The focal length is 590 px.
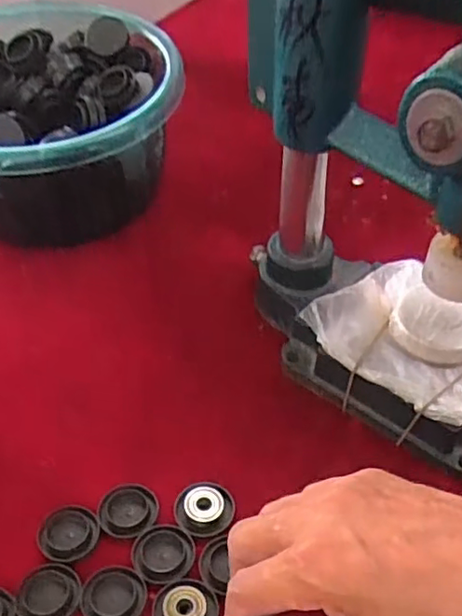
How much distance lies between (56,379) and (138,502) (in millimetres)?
113

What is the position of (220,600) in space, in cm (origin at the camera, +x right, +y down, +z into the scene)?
(-0.6, 15.0, 27.5)

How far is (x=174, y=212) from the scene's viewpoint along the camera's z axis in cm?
51.6

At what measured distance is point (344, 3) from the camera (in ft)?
0.97

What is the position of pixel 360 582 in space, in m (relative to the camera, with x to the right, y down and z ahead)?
(0.048, 0.101, 0.199)

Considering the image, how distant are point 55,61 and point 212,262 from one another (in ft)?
0.60

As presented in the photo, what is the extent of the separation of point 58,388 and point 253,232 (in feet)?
0.69

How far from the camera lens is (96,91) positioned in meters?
0.50

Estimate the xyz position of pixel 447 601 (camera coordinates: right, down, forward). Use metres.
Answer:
(0.080, 0.108, 0.195)

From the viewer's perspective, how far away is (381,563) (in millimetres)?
202

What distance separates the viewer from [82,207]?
18.65 inches

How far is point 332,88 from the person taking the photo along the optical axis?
0.32m

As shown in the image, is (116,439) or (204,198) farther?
(204,198)

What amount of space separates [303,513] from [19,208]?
0.32m

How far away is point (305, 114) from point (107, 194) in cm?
19.2

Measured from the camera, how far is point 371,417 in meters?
0.35

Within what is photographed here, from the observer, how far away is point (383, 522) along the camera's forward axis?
0.22m

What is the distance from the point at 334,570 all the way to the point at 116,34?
46.6 centimetres

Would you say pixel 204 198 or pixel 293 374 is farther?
pixel 204 198

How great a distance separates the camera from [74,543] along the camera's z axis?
298mm
